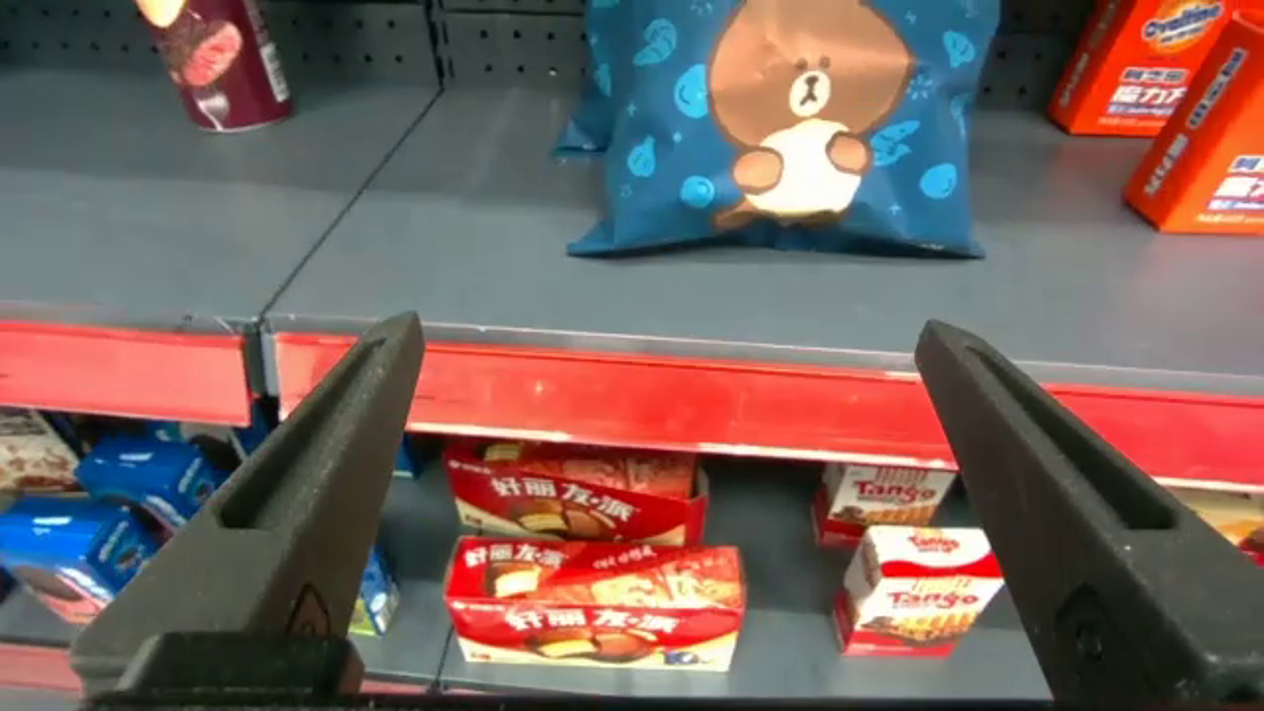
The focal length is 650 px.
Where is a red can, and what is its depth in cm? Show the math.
Pixel: (218, 48)
Endpoints: (172, 76), (268, 33)
Apparent size = √((268 − 172)² + (76 − 33)²) = 105 px
Real size ≈ 6.3 cm
Distance from the camera = focal length × real size / apparent size = 650 × 6.3 / 105 = 39.0 cm
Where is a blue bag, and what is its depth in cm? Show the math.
Pixel: (792, 99)
Endpoints: (613, 126), (969, 128)
Apparent size = √((969 − 613)² + (128 − 126)²) = 356 px
Real size ≈ 16.5 cm
Distance from the camera = focal length × real size / apparent size = 650 × 16.5 / 356 = 30.1 cm
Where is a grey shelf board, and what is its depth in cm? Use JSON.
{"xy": [1112, 303], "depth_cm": 30.0}
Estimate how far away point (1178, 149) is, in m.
0.339
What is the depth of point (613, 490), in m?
0.600
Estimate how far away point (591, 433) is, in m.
0.282
